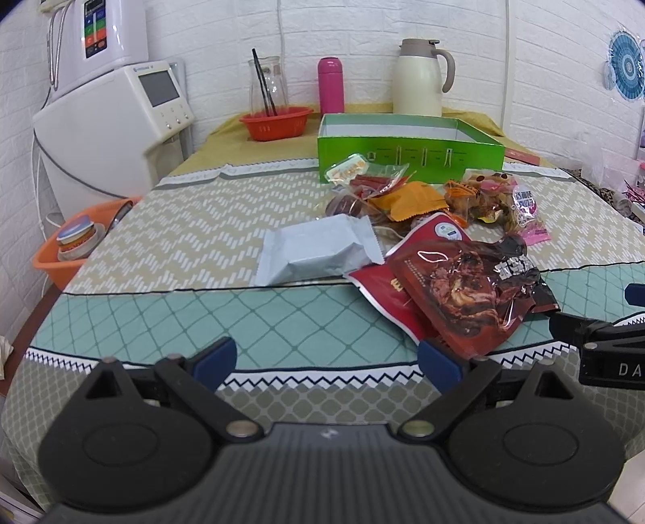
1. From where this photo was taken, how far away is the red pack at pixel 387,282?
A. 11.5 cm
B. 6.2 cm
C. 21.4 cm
C.
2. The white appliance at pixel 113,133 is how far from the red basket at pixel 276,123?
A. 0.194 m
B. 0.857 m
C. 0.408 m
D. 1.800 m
C.
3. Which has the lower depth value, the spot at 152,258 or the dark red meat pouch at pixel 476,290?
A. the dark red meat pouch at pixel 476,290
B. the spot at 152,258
A.
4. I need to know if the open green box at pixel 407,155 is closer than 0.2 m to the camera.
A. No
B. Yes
A.
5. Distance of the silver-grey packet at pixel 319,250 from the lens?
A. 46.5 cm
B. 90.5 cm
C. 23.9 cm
C.
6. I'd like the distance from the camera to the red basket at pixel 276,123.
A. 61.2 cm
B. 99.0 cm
A.
